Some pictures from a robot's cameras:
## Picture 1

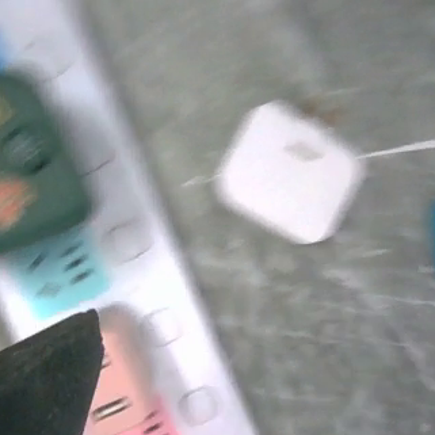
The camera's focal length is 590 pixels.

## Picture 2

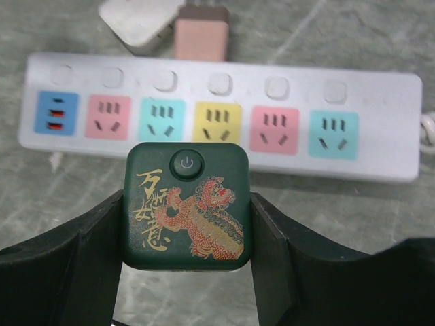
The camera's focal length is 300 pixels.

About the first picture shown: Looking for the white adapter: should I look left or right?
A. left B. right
B. right

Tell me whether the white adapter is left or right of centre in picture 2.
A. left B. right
A. left

